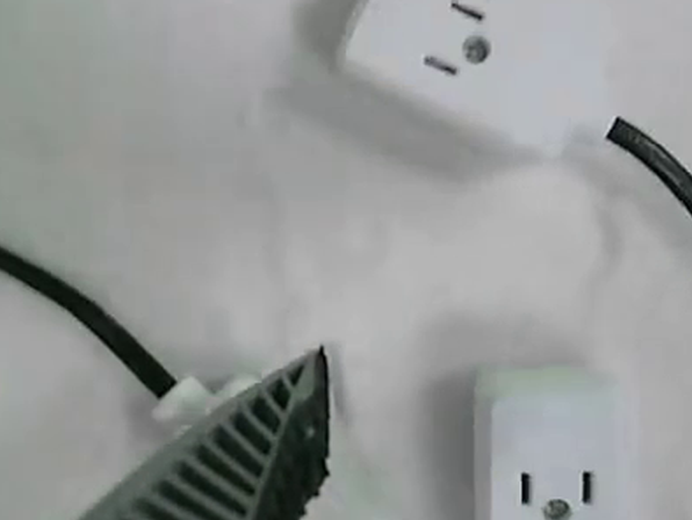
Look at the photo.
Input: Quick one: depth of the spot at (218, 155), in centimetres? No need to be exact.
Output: 18
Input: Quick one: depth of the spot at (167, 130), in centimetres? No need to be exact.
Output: 18
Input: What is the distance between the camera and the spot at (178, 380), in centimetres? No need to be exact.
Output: 18
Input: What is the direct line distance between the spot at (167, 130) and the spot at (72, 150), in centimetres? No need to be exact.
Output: 2
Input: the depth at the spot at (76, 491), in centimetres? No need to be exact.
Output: 18
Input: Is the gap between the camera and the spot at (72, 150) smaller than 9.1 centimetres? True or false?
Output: false
